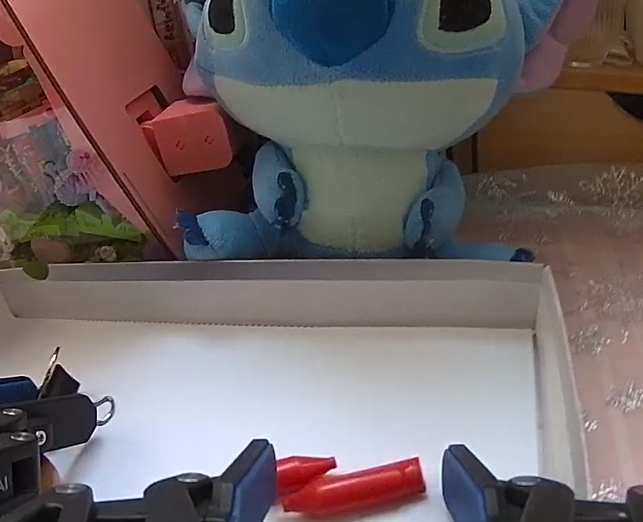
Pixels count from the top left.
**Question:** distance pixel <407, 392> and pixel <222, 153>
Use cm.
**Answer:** roughly 15.2 cm

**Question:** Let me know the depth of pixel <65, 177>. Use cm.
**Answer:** Looks like 27.4 cm.

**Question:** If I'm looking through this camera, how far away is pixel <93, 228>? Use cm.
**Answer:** Maybe 28.1 cm.

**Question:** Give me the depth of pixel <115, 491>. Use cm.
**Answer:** Approximately 18.3 cm.

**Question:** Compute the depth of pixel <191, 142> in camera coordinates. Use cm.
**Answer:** It's roughly 27.7 cm from the lens.

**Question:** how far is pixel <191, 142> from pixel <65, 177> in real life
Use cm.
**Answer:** About 7.2 cm, straight-line.

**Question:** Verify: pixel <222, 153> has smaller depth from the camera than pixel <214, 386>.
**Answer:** No

